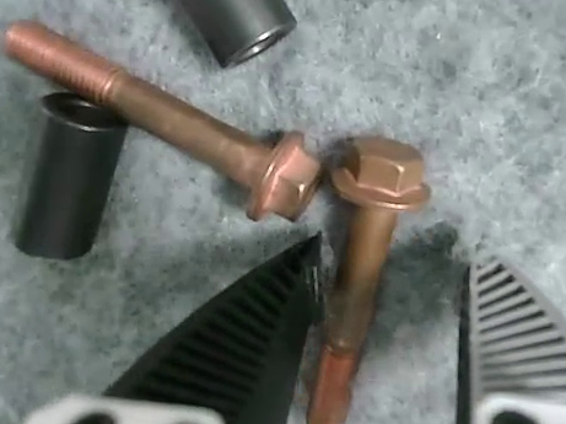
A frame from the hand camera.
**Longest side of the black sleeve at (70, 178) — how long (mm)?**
I make the black sleeve at (70, 178) about 36 millimetres.

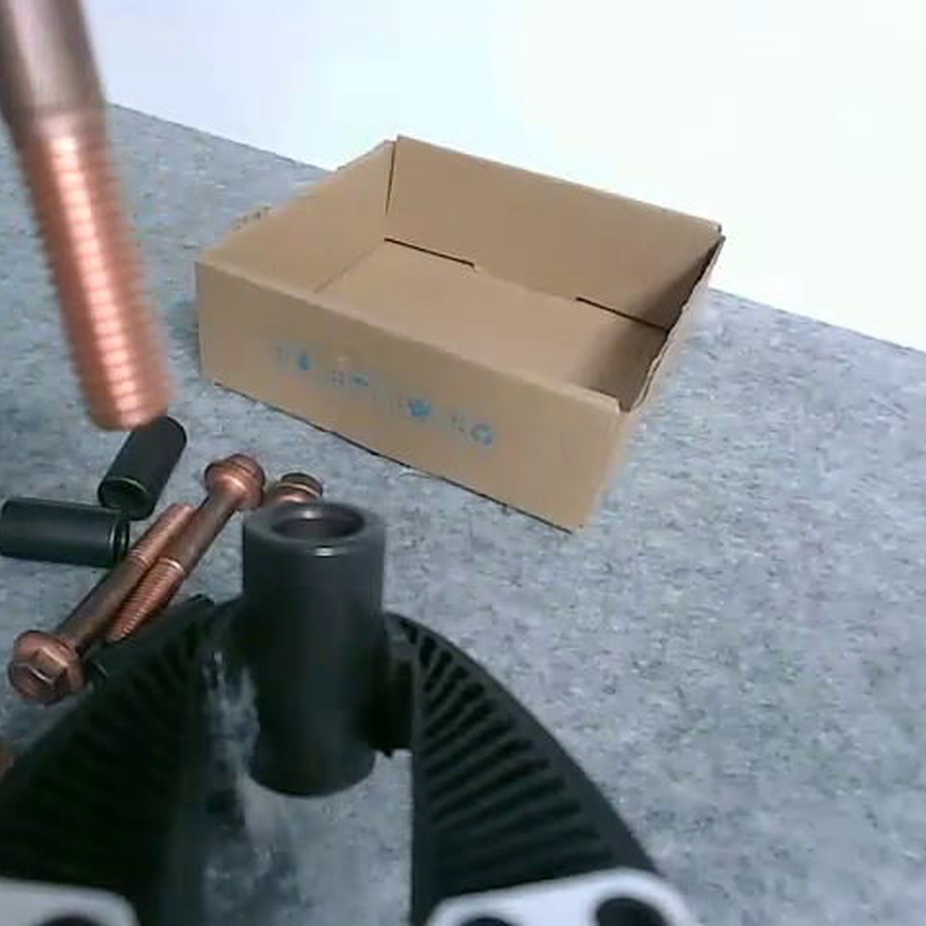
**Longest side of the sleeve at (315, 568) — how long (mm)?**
I make the sleeve at (315, 568) about 38 millimetres.

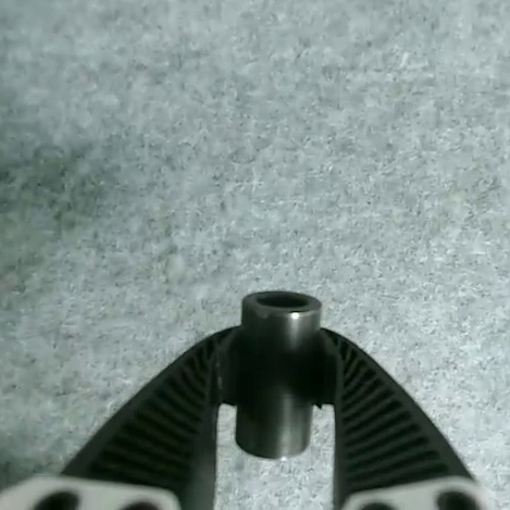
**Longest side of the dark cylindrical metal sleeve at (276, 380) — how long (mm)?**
I make the dark cylindrical metal sleeve at (276, 380) about 41 millimetres.

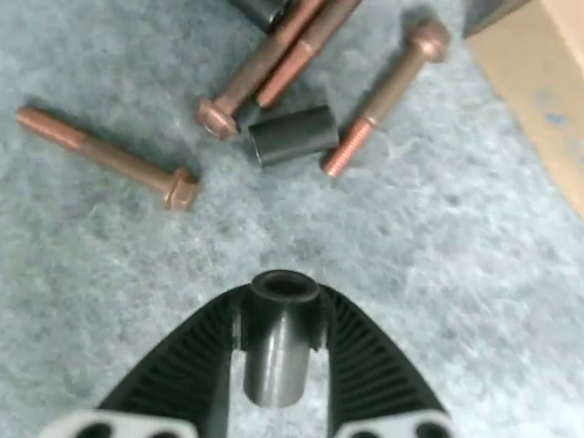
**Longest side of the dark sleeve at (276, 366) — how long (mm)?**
I make the dark sleeve at (276, 366) about 40 millimetres.

